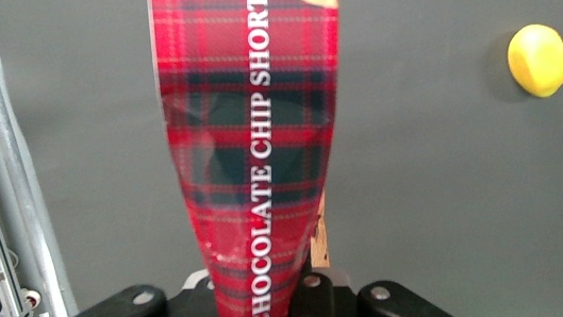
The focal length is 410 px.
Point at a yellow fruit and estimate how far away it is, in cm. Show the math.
Location: (536, 52)
Endpoints: (515, 35), (562, 82)
Size in pixels = sqrt((562 - 515)^2 + (82 - 35)^2) = 66 px
True size ≈ 7.6 cm
Depth = focal length * true size / size in pixels = 410 * 7.6 / 66 = 47.2 cm
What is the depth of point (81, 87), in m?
0.50
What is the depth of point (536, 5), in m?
0.48
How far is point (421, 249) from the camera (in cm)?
55.1
